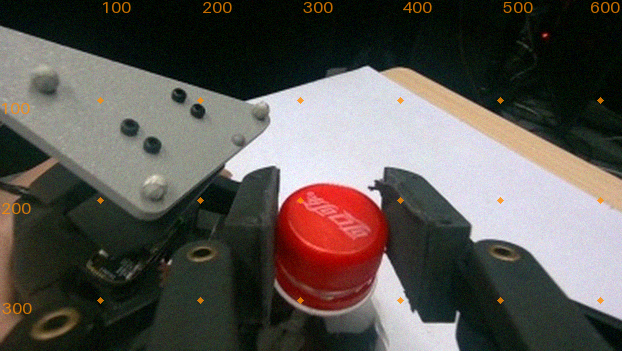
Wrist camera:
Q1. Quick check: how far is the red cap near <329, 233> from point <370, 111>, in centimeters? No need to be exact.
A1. 46

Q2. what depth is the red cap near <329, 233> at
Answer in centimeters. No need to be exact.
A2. 9

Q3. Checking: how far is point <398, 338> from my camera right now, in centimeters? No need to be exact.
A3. 27

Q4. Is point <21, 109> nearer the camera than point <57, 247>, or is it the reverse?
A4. point <21, 109>

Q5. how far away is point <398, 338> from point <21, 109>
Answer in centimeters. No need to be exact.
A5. 28

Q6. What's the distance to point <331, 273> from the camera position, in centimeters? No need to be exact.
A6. 8

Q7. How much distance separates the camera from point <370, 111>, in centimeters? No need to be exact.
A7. 53

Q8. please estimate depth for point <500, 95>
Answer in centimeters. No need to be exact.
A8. 182

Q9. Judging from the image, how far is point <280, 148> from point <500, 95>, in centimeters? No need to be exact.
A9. 174

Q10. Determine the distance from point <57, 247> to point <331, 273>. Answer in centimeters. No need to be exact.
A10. 8

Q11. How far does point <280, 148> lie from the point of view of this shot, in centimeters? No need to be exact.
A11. 45

